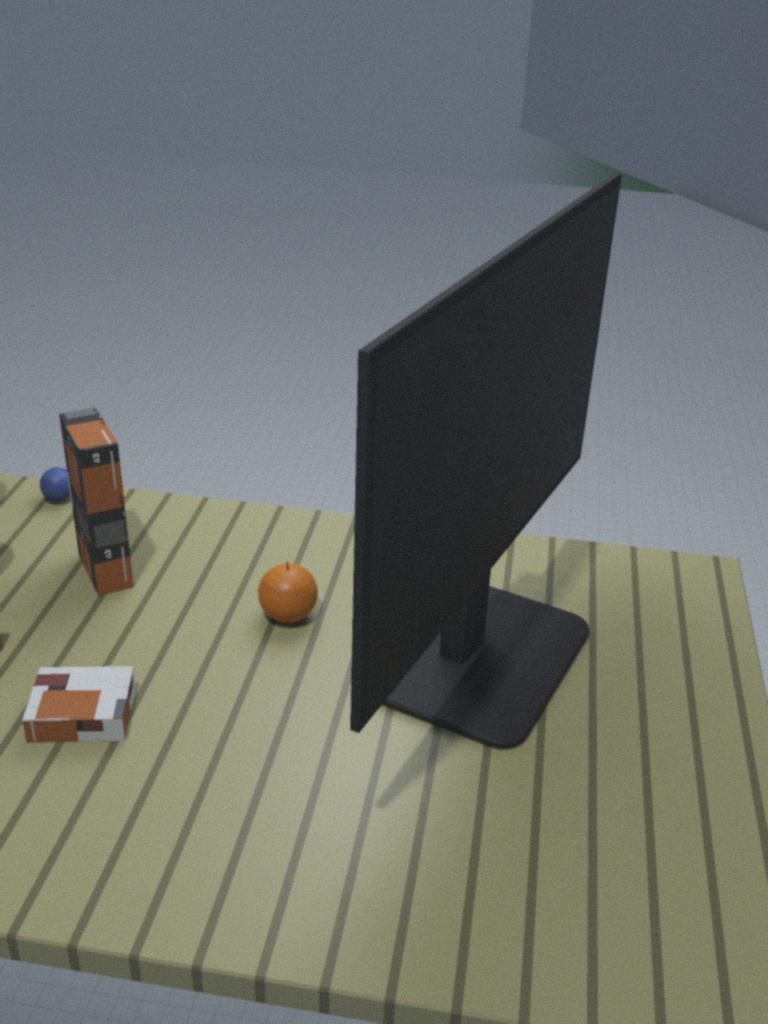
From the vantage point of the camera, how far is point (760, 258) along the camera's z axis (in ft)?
14.50

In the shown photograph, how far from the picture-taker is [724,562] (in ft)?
4.07

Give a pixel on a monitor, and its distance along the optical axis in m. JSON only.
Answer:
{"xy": [473, 480], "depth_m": 0.902}

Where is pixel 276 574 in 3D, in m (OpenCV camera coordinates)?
(-0.109, 0.063, 1.095)

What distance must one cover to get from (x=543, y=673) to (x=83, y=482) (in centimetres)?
49.0

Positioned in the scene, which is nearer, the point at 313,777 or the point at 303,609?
the point at 313,777

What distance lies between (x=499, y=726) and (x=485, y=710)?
24mm

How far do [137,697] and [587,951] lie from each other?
1.522 ft

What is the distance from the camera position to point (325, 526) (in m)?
1.28

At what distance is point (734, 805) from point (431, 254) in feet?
11.94

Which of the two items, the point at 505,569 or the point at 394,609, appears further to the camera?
the point at 505,569

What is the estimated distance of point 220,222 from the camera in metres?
4.59

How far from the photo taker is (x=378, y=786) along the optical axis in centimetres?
92.9

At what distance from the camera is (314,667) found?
3.477ft

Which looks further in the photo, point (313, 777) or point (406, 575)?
point (313, 777)

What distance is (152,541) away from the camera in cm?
123.9

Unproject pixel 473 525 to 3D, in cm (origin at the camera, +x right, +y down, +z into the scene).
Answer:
(7.7, 1.2, 93.5)

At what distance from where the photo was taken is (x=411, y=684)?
1028 mm
